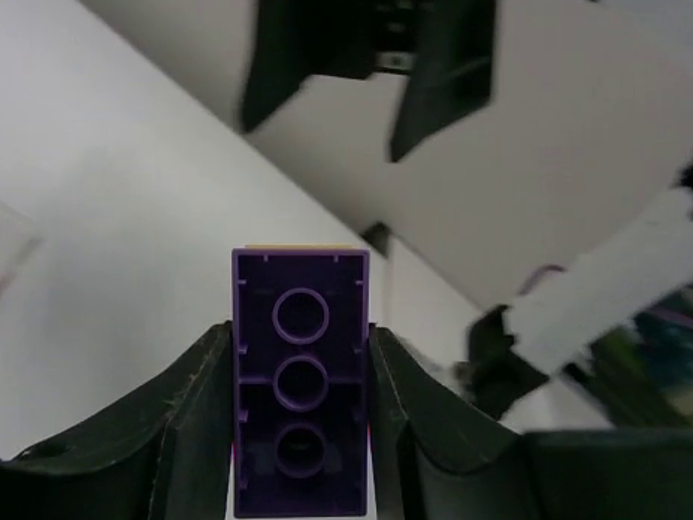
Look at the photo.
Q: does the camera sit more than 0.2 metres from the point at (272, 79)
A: Yes.
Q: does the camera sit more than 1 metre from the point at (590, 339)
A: No.
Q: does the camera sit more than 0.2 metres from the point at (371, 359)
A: No.
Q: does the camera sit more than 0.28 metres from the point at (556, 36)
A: Yes.
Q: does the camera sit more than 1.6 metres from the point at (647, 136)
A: No.
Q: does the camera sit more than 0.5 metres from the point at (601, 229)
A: Yes.
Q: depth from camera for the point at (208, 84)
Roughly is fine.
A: 0.74 metres.
